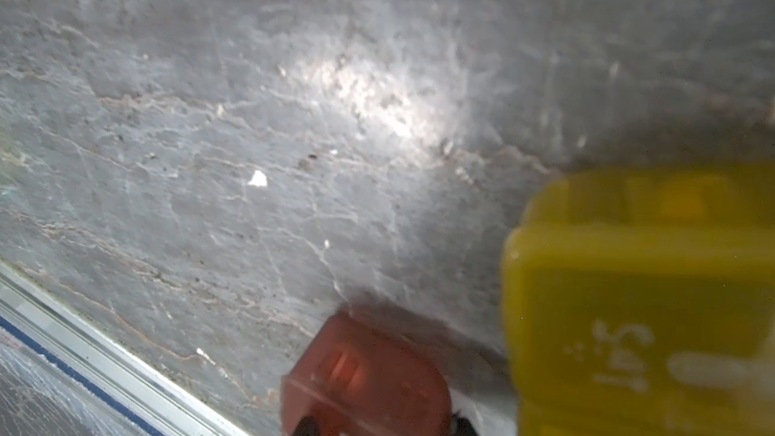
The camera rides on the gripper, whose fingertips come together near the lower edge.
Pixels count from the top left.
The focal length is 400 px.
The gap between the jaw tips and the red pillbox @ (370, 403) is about 0.9 cm.
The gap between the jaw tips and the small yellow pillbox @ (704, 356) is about 7.0 cm.
